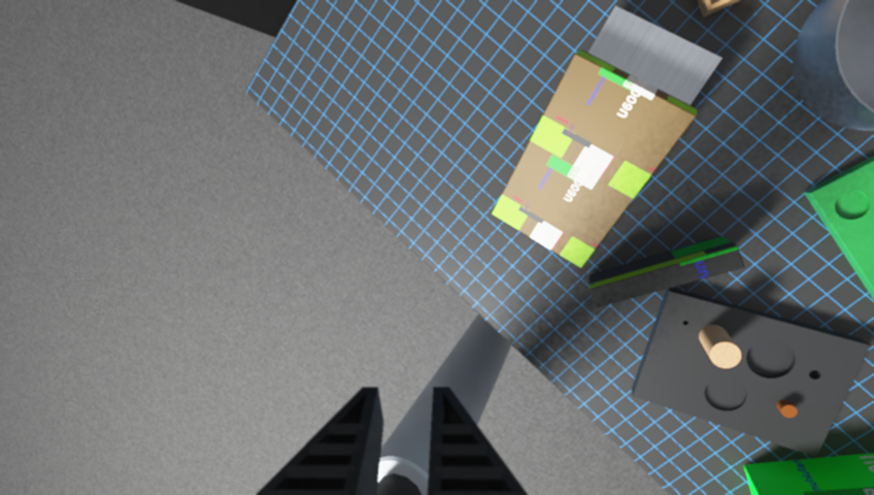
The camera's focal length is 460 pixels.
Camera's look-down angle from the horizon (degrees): 69
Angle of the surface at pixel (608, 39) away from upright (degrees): 90
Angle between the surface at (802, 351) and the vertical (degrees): 90
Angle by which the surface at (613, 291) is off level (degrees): 0
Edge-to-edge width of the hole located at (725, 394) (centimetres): 3
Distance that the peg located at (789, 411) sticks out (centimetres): 1
